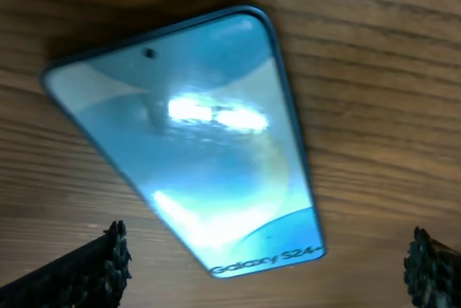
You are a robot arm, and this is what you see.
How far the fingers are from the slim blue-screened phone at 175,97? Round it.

Approximately 0.06 m

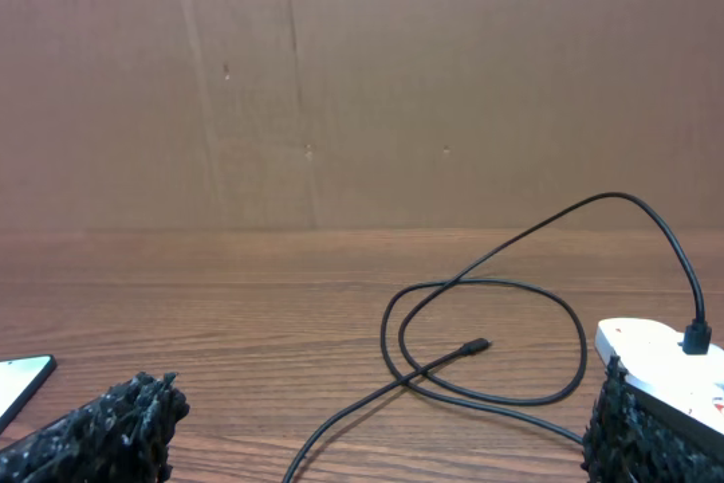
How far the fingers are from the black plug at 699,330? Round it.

Approximately 0.28 m

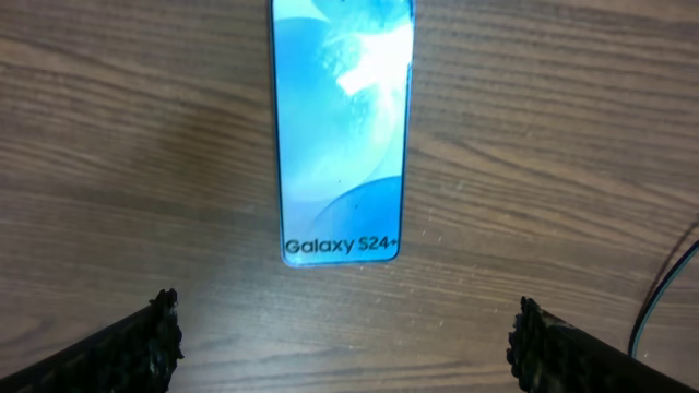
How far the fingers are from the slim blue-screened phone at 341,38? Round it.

Approximately 0.15 m

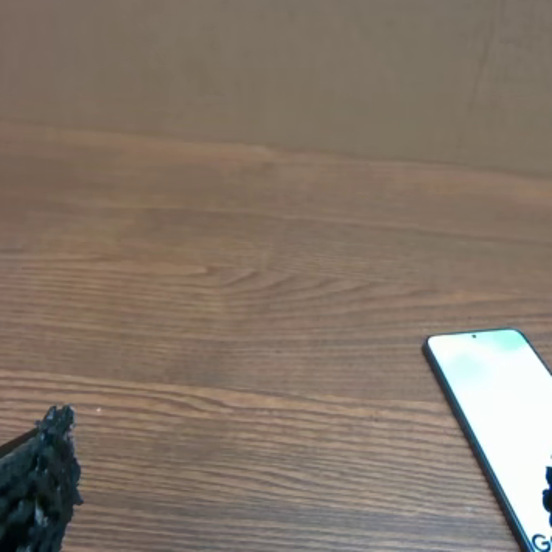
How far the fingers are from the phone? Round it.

Approximately 0.25 m

